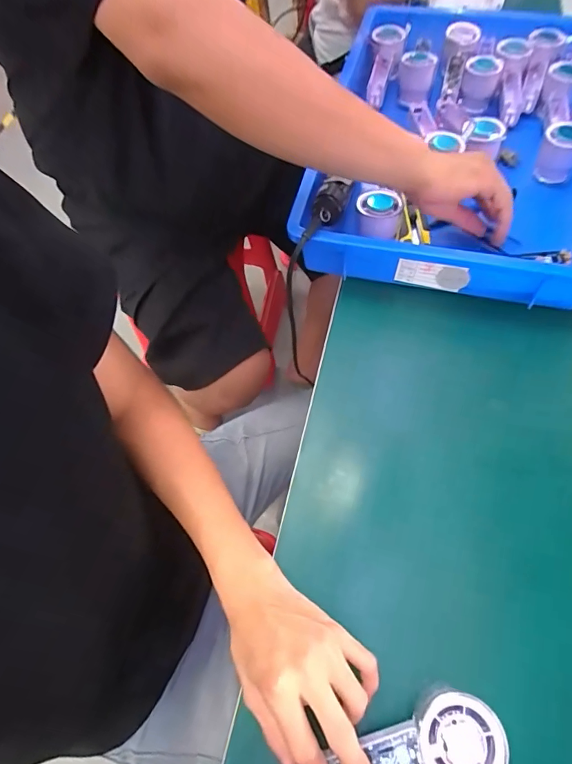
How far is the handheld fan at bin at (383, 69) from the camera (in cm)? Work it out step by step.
Endpoints: (392, 23), (373, 107)
Physical size ≈ 14.2 cm
Size in pixels = √((392 - 373)² + (107 - 23)²) = 86 px
Focal length ≈ 420 px
Distance from the camera = focal length × physical size / size in pixels = 420 × 14.2 / 86 = 69.3 cm
